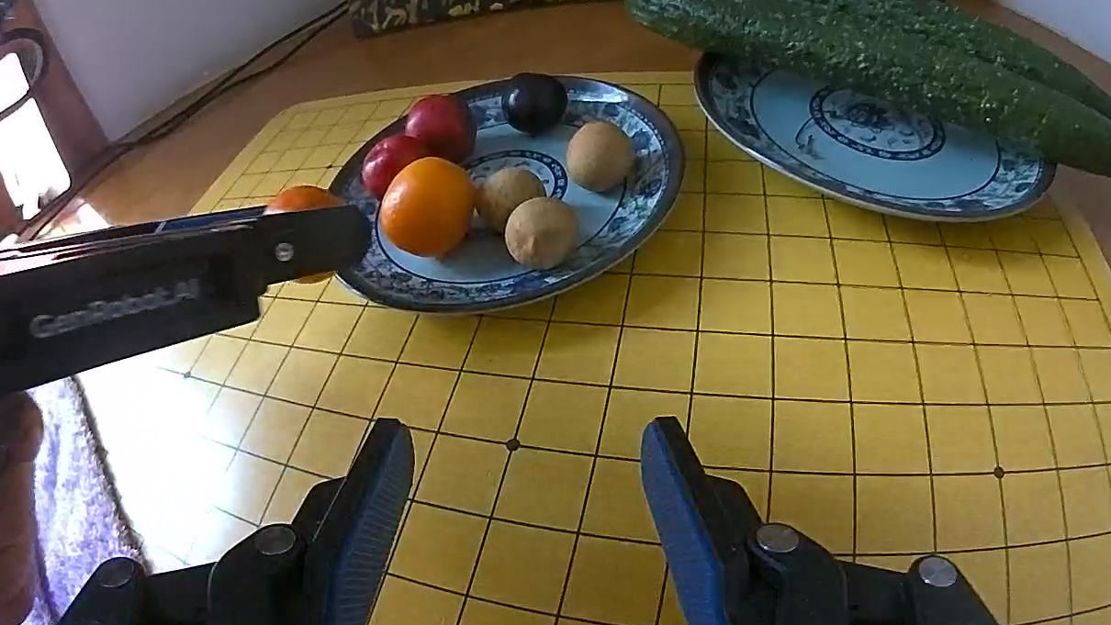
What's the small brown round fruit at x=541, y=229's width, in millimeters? 24 mm
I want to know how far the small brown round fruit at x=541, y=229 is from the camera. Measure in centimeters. Around 17.7 cm.
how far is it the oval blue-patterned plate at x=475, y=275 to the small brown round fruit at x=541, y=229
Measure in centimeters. Estimated: 3.3 cm.
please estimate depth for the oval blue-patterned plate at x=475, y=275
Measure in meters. The depth is 0.196 m.
